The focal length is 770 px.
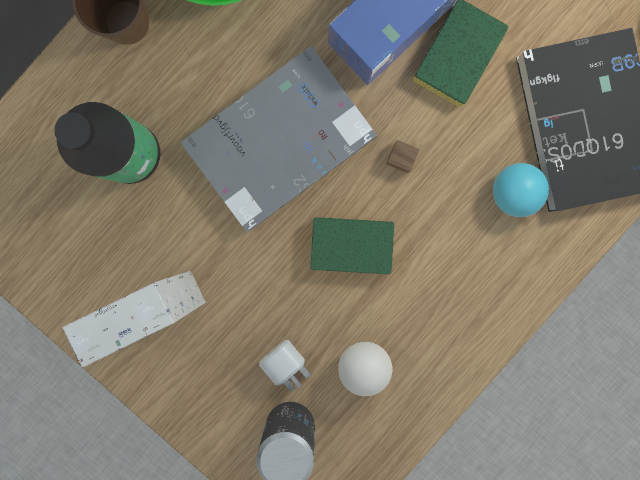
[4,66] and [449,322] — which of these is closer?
[449,322]

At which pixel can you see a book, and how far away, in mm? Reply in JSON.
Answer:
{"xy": [279, 139], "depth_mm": 812}

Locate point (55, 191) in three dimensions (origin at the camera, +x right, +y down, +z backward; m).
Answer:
(-0.287, -0.053, -0.838)

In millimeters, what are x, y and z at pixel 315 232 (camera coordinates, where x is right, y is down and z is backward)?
(-5, -8, -813)

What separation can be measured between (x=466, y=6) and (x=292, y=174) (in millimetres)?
253

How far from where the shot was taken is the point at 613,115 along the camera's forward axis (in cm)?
80.7

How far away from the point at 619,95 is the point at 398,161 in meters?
0.24

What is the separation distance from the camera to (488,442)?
1765 millimetres

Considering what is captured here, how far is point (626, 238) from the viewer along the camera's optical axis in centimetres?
175.8

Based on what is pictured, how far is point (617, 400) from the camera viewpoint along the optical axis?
5.786 feet

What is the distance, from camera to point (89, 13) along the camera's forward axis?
0.79 metres

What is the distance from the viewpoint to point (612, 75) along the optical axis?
0.81 metres

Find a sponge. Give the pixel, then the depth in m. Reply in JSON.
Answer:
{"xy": [460, 53], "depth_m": 0.807}

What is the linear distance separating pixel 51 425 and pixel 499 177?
52.99 inches

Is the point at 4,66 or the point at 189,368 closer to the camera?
the point at 189,368

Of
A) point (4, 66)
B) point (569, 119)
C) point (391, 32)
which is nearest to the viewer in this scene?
point (391, 32)

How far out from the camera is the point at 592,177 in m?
0.81

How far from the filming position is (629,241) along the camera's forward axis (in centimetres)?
175.8

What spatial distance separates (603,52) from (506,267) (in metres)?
0.25
